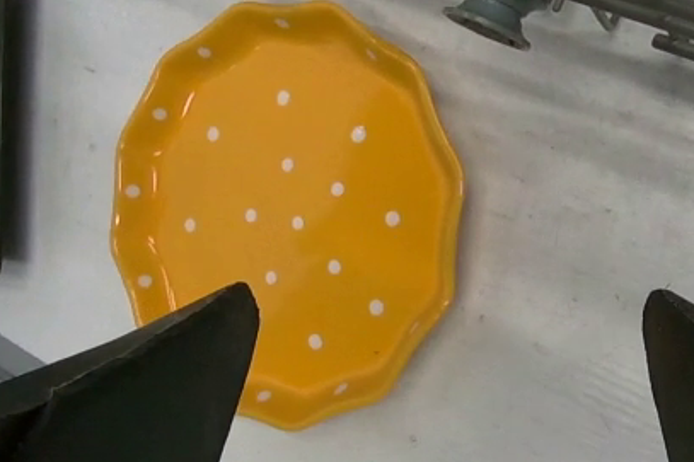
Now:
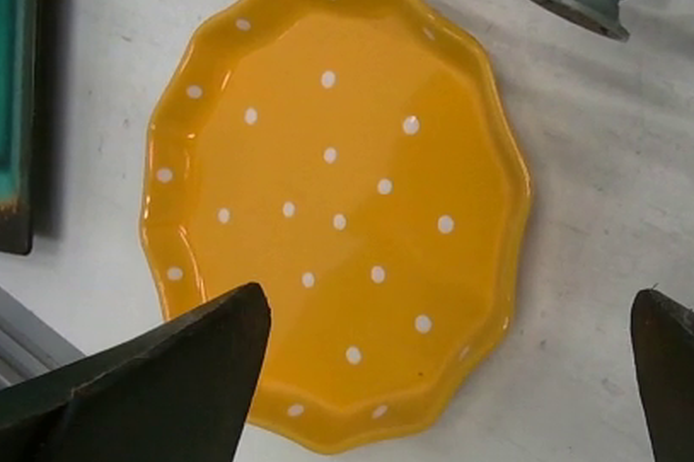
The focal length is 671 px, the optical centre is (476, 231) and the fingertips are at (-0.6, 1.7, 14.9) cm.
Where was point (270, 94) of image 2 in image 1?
[230, 114]
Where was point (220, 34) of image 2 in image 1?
[183, 62]
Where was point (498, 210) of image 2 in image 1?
[438, 204]
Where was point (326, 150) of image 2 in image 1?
[283, 161]
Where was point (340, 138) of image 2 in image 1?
[295, 150]
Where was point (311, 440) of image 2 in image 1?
[278, 420]
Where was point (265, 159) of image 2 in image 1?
[227, 172]
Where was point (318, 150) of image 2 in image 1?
[275, 161]
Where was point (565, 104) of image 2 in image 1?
[490, 110]
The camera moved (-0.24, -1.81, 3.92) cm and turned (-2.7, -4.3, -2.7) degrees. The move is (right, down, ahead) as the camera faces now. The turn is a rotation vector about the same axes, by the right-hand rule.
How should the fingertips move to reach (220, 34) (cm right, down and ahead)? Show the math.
Same point in image 1: (183, 62)
Lens distortion: small
With the camera's turn undone = (183, 62) rotated by (2.7, 4.3, 2.7) degrees = (246, 21)
Parallax in x = 246 - 220 = 26 px
Pixels from centre = 246 - 476 = -230 px
Depth = (focal length × move right - pixels from centre × move ahead) / parallax = (671 × (-0.24) - (-230) × 3.92) / 26 = (-161.04 - (-901.6)) / 26 = 740.56 / 26 = 28.5 cm
Right of the camera = (x - centre x) × depth / focal length = (220 - 476) × 28.5 / 671 = -10.9 cm
Down from the camera = (y - centre y) × depth / focal length = (34 - 231) × 28.5 / 671 = -8.4 cm
From the fingertips = (right, down, depth) - fingertips = (-10.9, -8.4, 28.5) - (-0.6, 1.7, 14.9) = (-10.3, -10.1, 13.6) cm
Between the fingers? no
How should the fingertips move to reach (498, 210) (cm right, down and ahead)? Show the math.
Same point in image 1: (438, 204)
Lens distortion: small
With the camera's turn undone = (438, 204) rotated by (2.7, 4.3, 2.7) degrees = (490, 172)
Parallax in y = 172 - 210 = -38 px
Pixels from centre = 172 - 231 = -59 px
Depth = (focal length × move down - pixels from centre × move ahead) / parallax = (671 × (-1.81) - (-59) × 3.92) / (-38) = (-1214.51 - (-231.28)) / (-38) = -983.23 / (-38) = 25.9 cm
Right of the camera = (x - centre x) × depth / focal length = (498 - 476) × 25.9 / 671 = 0.8 cm
Down from the camera = (y - centre y) × depth / focal length = (210 - 231) × 25.9 / 671 = -0.8 cm
From the fingertips = (right, down, depth) - fingertips = (0.8, -0.8, 25.9) - (-0.6, 1.7, 14.9) = (1.4, -2.5, 11.0) cm
Between the fingers? no
